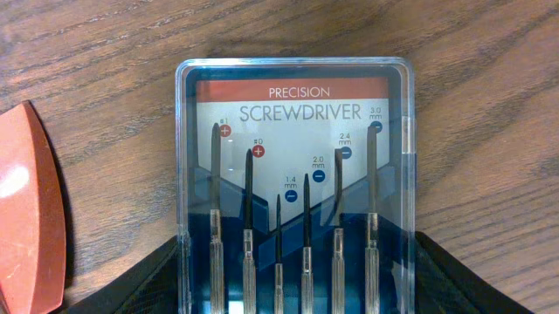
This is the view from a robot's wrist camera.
1. How far is the spot at pixel (317, 85) from where the picture was taken in inches?
3.4 in
2. How far does the camera sit from the spot at pixel (496, 272) in inches?
3.9 in
3. what depth is the spot at pixel (293, 145) at
I need it in inches.
3.4 in
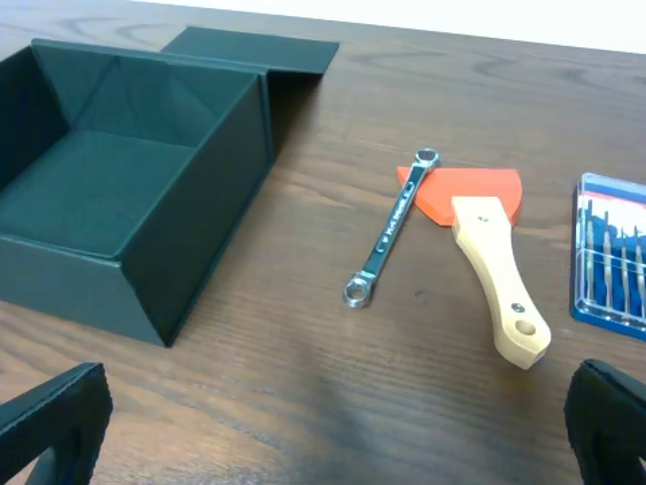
4. How far is the spot at pixel (357, 408) from where the picture was taken in inches?
9.0 in
5. How far does the camera sit from the spot at pixel (396, 298) in inches?
10.9 in
6. what depth is the spot at pixel (607, 377) at
I need it in inches.
3.3 in
